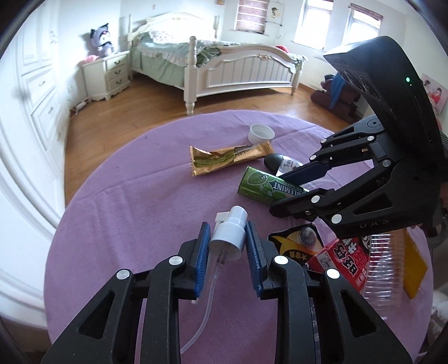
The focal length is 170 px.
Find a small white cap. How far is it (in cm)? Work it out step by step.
Pixel: (229, 235)
Edge pixels: (217, 226), (244, 237)
Apparent size = √((244 - 217)² + (237 - 226)²) = 29 px
Physical size ≈ 1.8 cm
Depth = focal length × physical size / apparent size = 170 × 1.8 / 29 = 10.6 cm
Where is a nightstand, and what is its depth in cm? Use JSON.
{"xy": [106, 77], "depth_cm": 147.5}
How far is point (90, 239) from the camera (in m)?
0.115
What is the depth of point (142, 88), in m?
1.899
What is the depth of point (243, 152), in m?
0.204
